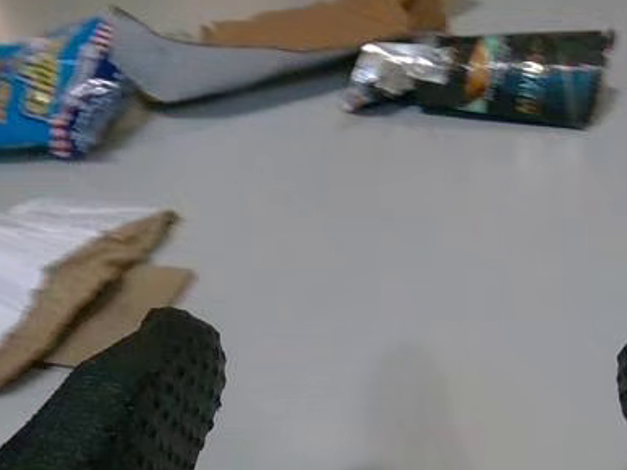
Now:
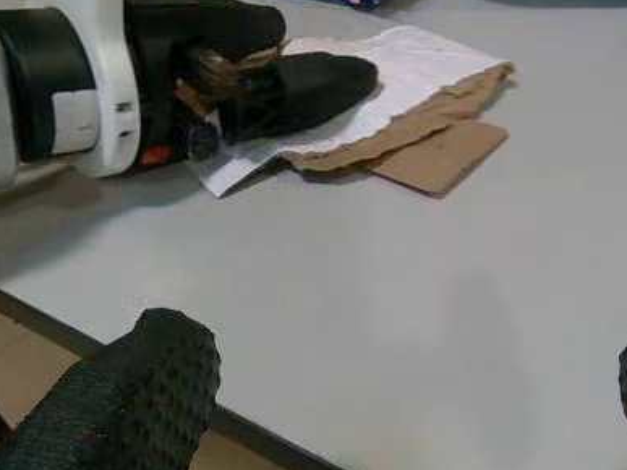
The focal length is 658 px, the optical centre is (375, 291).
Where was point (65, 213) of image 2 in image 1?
out of view
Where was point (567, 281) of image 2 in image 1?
[313, 382]
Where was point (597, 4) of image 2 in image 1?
[302, 96]
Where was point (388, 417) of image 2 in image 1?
out of view
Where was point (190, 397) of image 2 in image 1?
on the gripper
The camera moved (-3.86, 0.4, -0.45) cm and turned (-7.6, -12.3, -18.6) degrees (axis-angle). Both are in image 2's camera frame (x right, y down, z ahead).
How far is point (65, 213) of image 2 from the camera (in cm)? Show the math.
In image 1: out of view, so can't triangulate
Estimated depth ≈ 23.5 cm
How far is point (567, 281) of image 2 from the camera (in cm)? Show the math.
In image 1: (313, 382)
Lens distortion: small
With the camera's turn undone = (313, 382) rotated by (7.6, 12.3, 18.6) degrees = (441, 294)
Disparity in x = 441 - 567 = -126 px
Pixels from centre = 441 - 375 = 66 px
Depth = (focal length · move right - pixels from centre · move ahead) / disparity = (658 · (-3.86) - 66 · (-0.45)) / (-126) = (-2539.88 - (-29.7)) / (-126) = -2510.18 / (-126) = 19.9 cm
